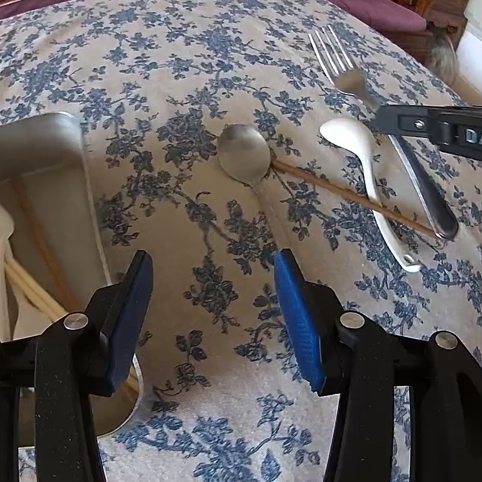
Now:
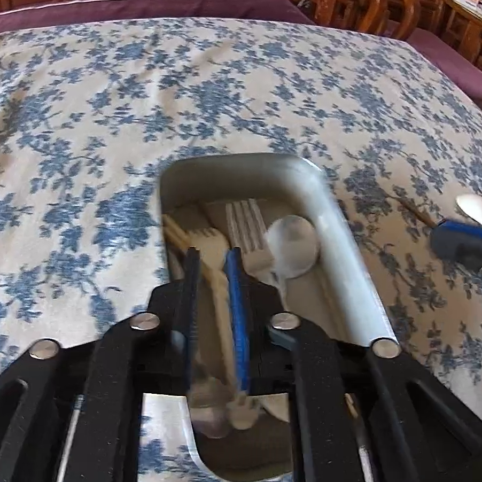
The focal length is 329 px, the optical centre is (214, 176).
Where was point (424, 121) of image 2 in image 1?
[292, 51]
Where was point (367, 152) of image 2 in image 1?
[199, 94]
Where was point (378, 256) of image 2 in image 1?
[185, 208]
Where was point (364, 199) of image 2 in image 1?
[179, 146]
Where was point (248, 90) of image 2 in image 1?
[79, 60]
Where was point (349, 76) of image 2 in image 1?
[204, 23]
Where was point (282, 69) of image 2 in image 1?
[124, 32]
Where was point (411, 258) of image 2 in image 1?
[237, 206]
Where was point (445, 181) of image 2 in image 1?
[308, 110]
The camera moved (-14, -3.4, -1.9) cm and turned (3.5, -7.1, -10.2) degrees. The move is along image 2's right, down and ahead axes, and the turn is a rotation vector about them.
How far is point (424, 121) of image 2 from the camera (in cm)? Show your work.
Match in image 1: (292, 51)
Lens distortion: too large to triangulate
Depth by eye ≈ 42.5 cm
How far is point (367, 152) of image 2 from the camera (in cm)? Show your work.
Match in image 1: (199, 94)
Lens distortion: too large to triangulate
Depth by eye ≈ 35.3 cm
